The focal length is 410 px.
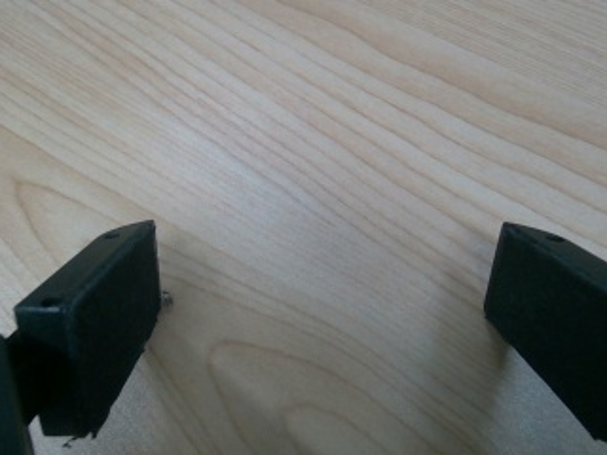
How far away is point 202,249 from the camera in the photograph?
108mm

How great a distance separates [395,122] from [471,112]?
25 mm

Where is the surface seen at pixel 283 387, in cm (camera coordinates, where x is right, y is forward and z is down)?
(-0.5, 9.4, 3.7)

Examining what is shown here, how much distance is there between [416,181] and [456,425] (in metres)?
0.064

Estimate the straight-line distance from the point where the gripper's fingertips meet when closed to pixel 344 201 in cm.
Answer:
1.6

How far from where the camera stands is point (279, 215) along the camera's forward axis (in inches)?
4.47

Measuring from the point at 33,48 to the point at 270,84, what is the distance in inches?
3.39

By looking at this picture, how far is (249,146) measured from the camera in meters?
0.124

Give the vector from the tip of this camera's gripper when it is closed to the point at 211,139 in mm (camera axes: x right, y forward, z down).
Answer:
(-31, 12, -33)

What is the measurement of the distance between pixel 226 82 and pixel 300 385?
0.318 ft

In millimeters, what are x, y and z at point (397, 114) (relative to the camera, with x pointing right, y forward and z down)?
(29, 132, -36)

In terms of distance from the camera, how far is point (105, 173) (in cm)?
11.8

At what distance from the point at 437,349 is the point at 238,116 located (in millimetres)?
88

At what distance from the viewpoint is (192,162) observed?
0.395ft

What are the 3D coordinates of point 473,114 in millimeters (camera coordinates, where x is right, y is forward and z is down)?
(54, 133, -36)

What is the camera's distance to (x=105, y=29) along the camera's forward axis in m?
0.145

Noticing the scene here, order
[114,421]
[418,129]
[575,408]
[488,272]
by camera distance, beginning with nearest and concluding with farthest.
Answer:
[575,408]
[114,421]
[488,272]
[418,129]

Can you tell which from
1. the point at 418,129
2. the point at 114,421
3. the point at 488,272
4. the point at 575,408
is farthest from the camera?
the point at 418,129

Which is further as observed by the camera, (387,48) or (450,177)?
(387,48)

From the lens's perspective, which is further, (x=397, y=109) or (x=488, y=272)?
(x=397, y=109)

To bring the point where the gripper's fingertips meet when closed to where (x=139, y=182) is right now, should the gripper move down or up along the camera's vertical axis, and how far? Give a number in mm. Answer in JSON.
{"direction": "up", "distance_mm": 19}

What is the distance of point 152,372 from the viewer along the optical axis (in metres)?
0.094

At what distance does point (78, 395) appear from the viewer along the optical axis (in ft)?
0.197

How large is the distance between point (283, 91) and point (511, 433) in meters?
0.111

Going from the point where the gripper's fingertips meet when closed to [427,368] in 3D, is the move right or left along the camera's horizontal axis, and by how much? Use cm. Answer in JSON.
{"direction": "right", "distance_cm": 2.6}

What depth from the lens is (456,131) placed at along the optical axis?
129 millimetres
